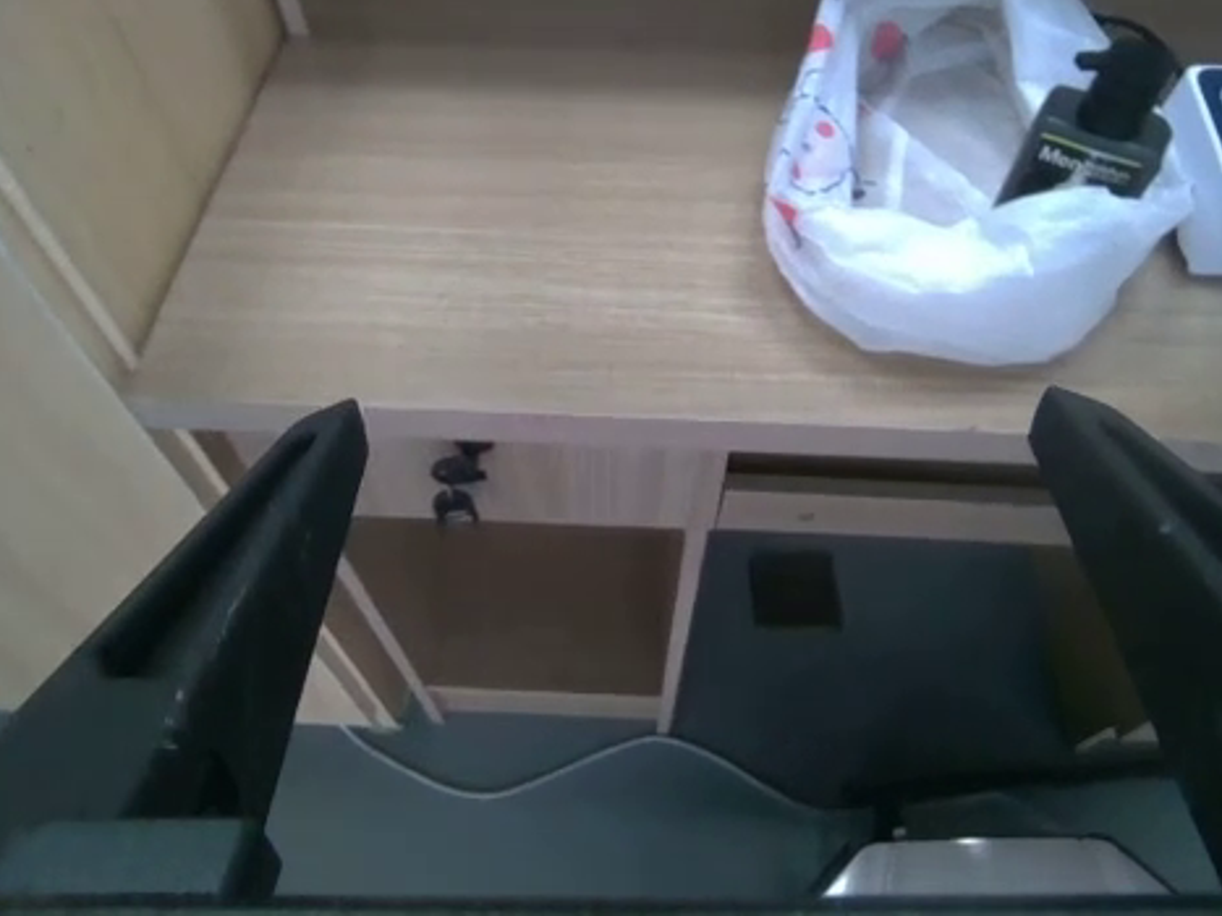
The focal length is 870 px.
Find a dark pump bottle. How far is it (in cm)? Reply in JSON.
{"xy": [1100, 134], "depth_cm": 42.1}
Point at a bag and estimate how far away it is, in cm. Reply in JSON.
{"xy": [948, 276], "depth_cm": 41.8}
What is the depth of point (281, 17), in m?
0.614
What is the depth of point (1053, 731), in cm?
108.2
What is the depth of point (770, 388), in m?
0.457
